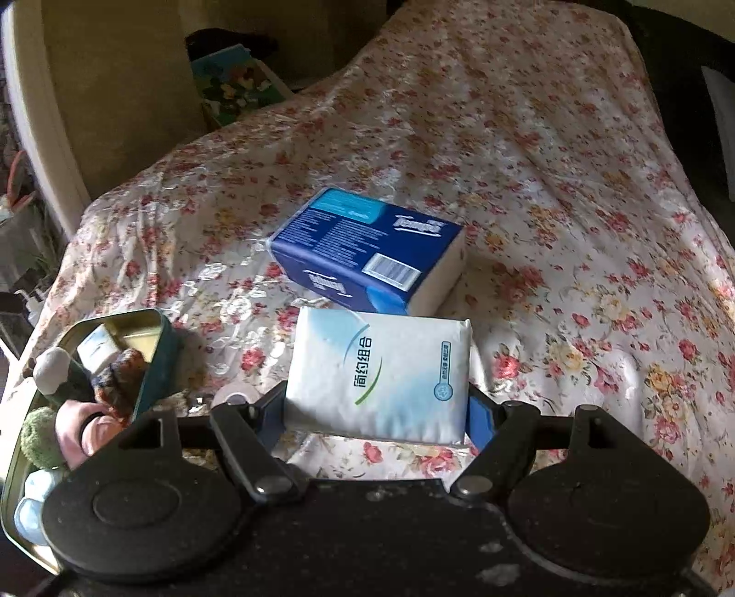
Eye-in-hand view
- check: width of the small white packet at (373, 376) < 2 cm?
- No.
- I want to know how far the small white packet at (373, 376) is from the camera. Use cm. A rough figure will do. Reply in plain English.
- The estimated depth of the small white packet at (373, 376) from the camera is 12 cm.
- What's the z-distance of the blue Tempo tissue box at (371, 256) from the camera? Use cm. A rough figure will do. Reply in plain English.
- Looking through the camera, the blue Tempo tissue box at (371, 256) is about 26 cm away.
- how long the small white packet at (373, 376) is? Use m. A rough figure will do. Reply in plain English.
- The estimated length of the small white packet at (373, 376) is 0.06 m.
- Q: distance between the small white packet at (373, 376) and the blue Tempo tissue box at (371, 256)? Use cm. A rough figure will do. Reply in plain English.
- The distance separating the small white packet at (373, 376) and the blue Tempo tissue box at (371, 256) is roughly 16 cm.
